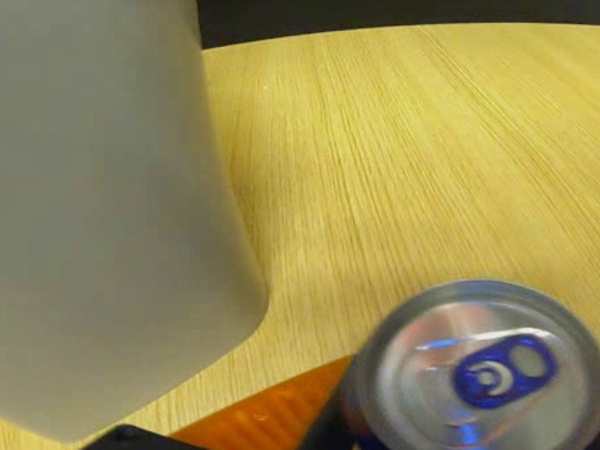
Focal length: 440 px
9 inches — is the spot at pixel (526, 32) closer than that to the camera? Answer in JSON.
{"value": false}
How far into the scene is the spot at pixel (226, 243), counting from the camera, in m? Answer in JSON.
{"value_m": 0.202}
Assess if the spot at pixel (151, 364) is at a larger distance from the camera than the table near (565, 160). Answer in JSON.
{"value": false}
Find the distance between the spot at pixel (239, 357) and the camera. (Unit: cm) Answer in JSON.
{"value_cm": 23.6}
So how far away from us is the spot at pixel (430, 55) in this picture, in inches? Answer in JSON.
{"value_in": 17.8}
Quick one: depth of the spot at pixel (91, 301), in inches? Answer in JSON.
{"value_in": 6.6}
